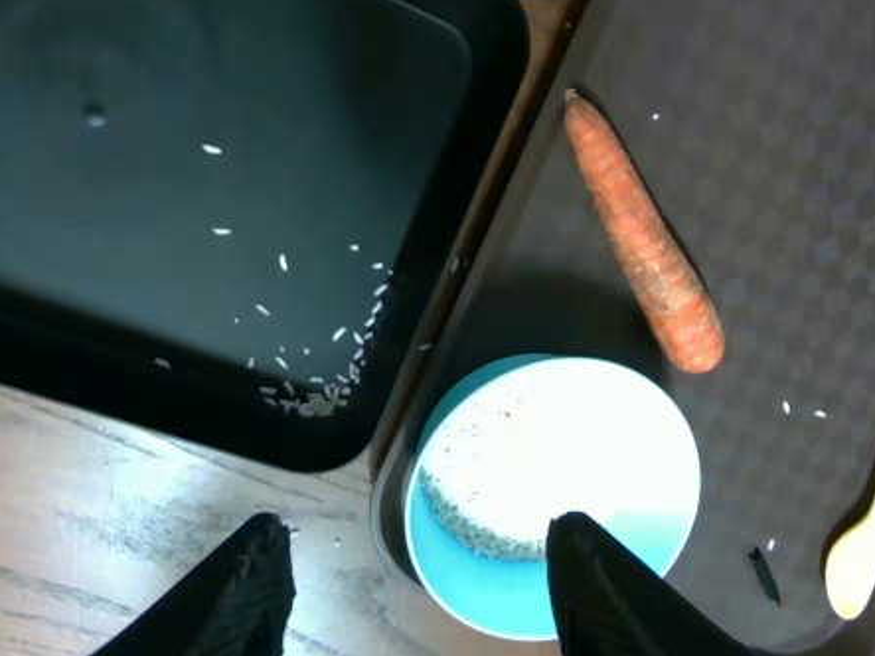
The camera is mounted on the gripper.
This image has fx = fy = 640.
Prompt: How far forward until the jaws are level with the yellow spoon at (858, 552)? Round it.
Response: 7 in

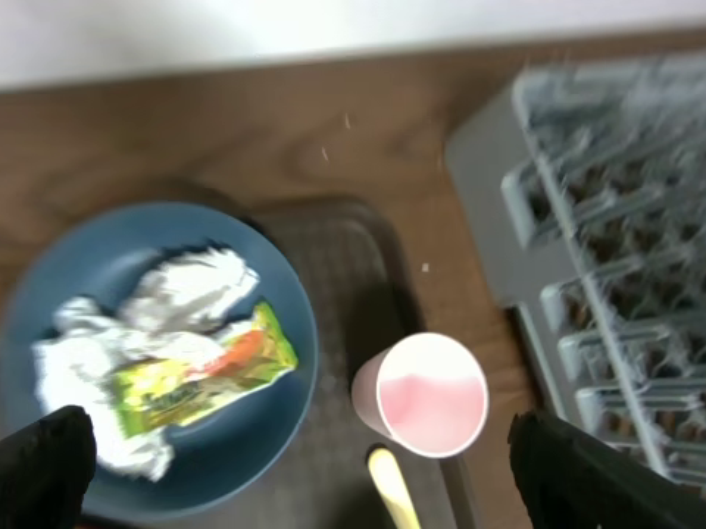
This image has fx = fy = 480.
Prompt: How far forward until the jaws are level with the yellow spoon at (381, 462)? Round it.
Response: 7 in

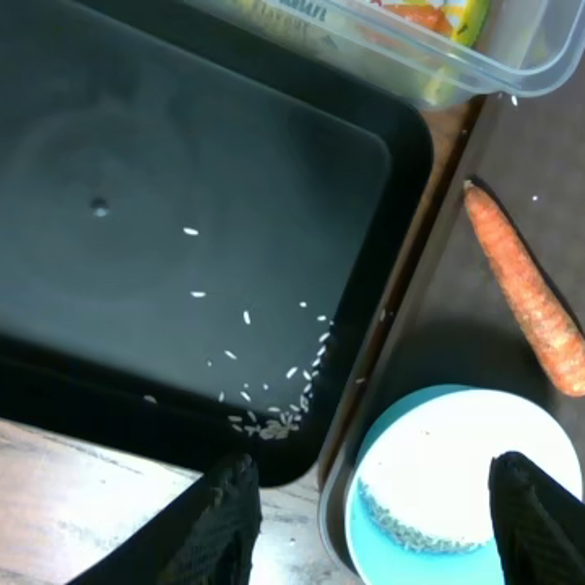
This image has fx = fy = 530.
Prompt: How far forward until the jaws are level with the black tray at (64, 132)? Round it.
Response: 7 in

